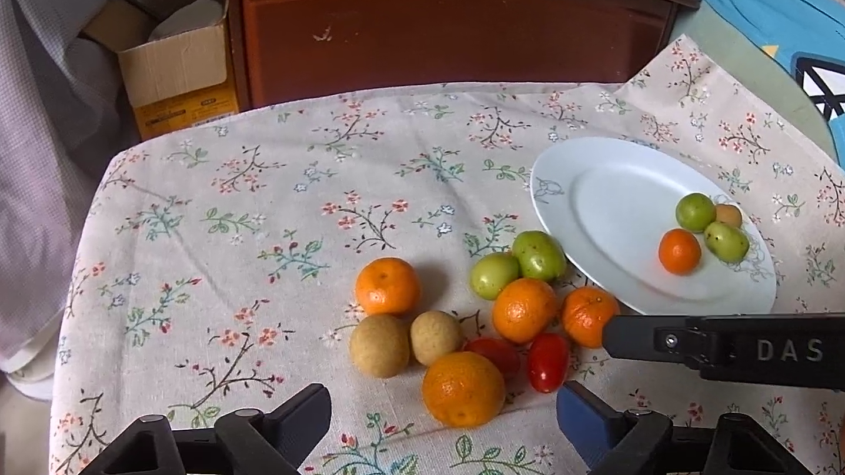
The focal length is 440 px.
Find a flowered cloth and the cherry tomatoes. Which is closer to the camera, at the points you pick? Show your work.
Flowered cloth: pixel (222, 243), depth ≈ 24.3 cm
Cherry tomatoes: pixel (547, 361), depth ≈ 19.8 cm
Compare the depths: 19.8 < 24.3
Answer: cherry tomatoes
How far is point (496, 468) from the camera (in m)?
0.176
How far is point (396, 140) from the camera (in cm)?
33.0
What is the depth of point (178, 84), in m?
0.375
